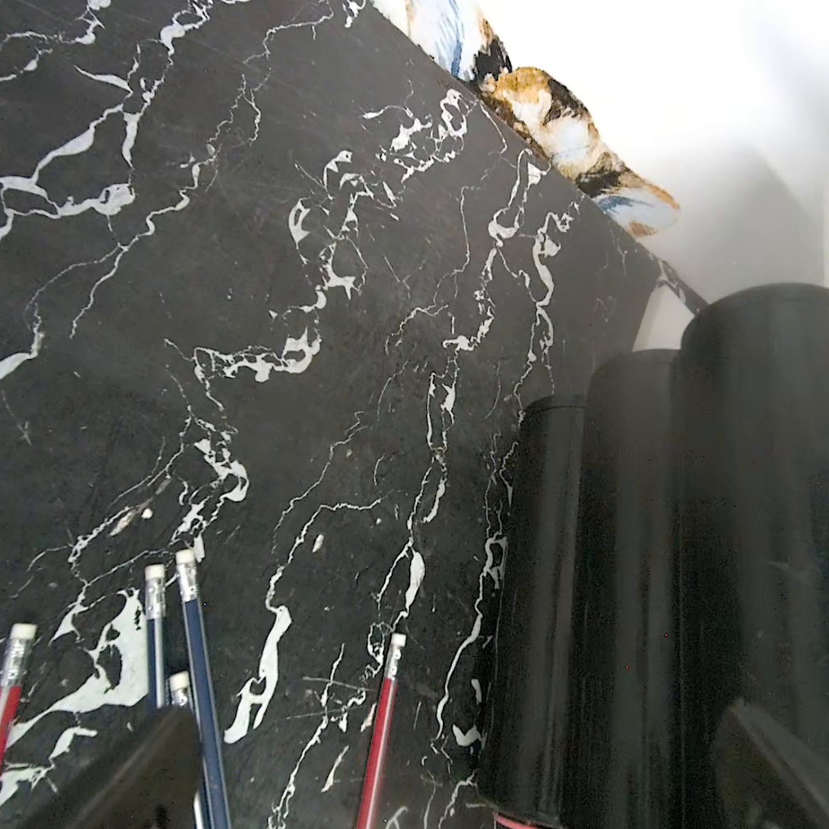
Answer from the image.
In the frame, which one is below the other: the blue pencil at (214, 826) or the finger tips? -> The blue pencil at (214, 826) appears below the finger tips in the frame.
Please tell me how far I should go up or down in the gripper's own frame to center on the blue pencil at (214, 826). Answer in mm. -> Move 133 millimetres down.
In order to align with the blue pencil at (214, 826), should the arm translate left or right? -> Hmm, left.
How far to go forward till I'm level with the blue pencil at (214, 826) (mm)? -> Close to 60 millimetres.
